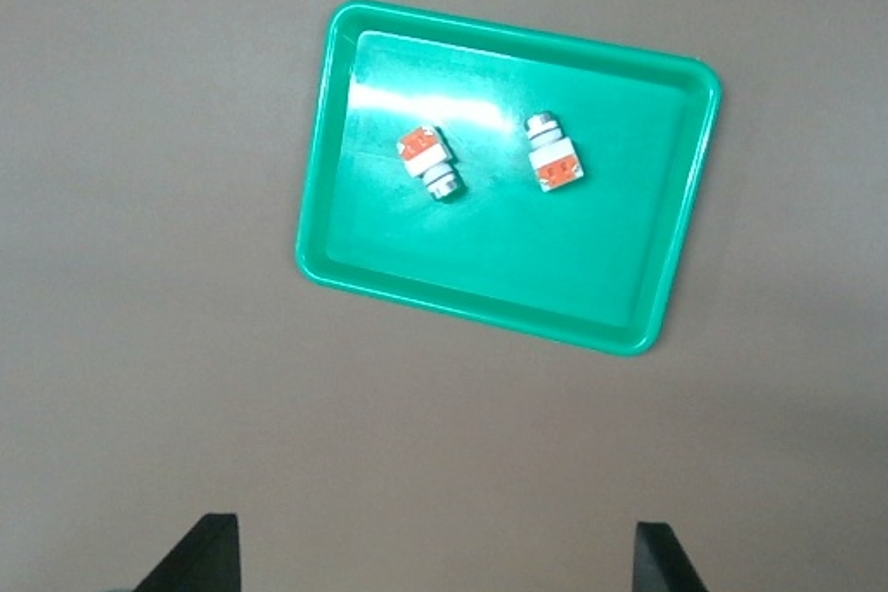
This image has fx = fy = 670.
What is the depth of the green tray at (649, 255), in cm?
58.9
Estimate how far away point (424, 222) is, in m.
0.624
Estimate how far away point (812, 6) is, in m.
0.541
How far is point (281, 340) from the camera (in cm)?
66.7
